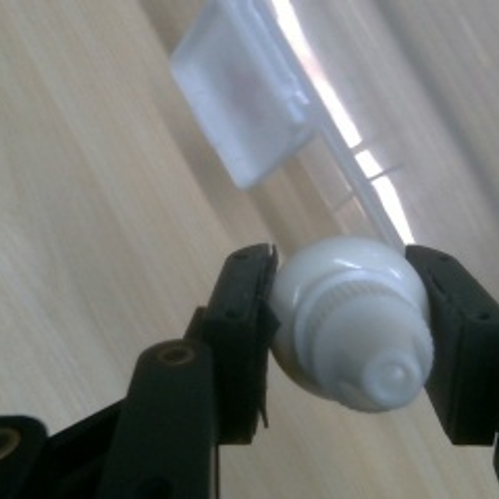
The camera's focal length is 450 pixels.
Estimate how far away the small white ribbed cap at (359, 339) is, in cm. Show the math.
Physical size ≈ 2.4 cm
Edges: (312, 292), (415, 395)
Size in the image = √((415 - 312)² + (395 - 292)²) = 146 px
Distance = focal length × physical size / size in the image = 450 × 2.4 / 146 = 7.4 cm
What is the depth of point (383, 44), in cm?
26.1
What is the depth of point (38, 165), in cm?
24.7
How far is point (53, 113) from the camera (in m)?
0.25
